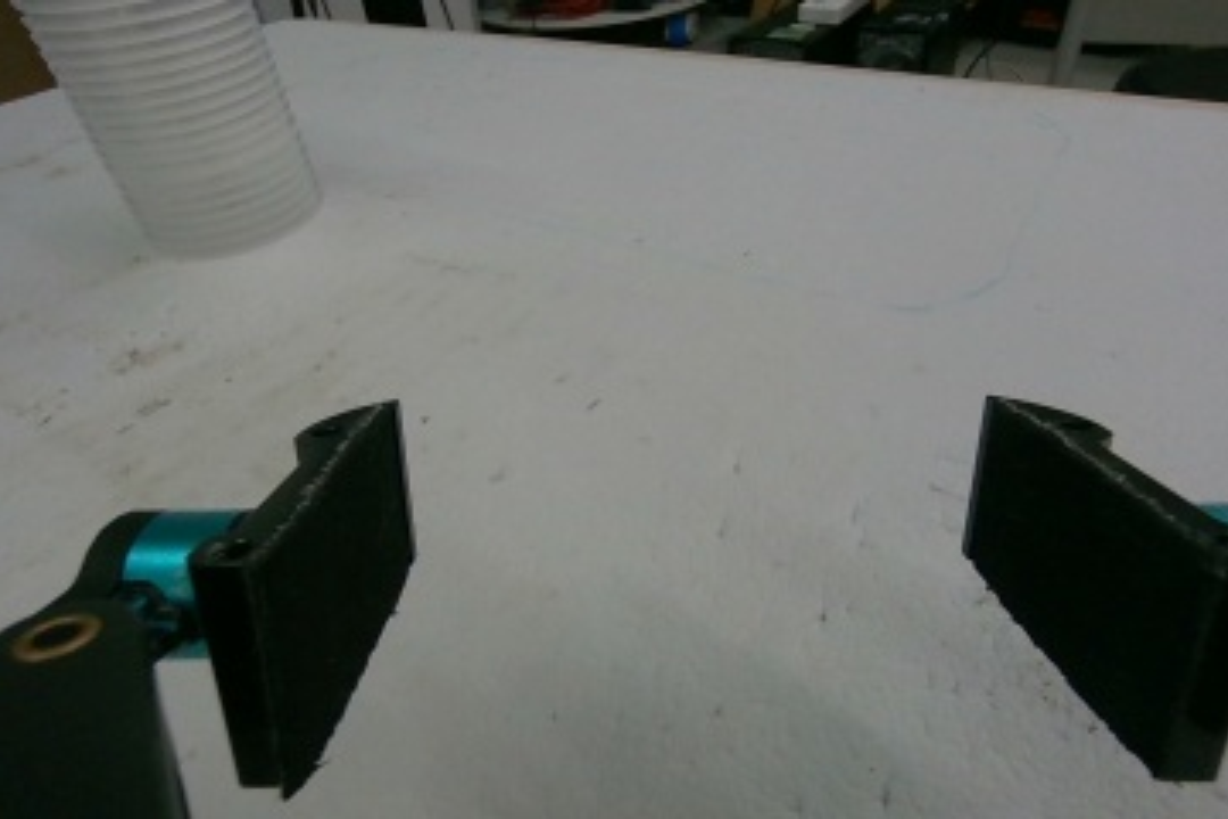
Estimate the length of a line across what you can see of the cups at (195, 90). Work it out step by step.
Physical span ≈ 6.9 cm
Edges: (98, 147), (269, 48)
Apparent span = √((269 − 98)² + (147 − 48)²) = 198 px
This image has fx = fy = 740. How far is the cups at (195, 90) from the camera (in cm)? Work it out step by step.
Distance = focal length × physical span ÷ apparent span = 740 × 6.9 ÷ 198 = 25.8 cm
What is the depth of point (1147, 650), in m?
0.061
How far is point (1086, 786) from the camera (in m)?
0.114
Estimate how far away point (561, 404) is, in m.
0.195
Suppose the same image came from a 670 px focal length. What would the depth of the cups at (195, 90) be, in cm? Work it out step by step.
Distance = focal length × physical span ÷ apparent span = 670 × 6.9 ÷ 198 = 23.3 cm
